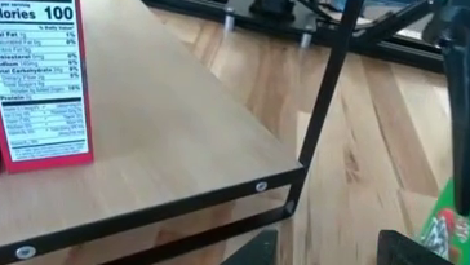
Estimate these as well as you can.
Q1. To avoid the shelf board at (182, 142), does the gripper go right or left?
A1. right

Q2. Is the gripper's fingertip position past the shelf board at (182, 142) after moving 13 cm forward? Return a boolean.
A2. False

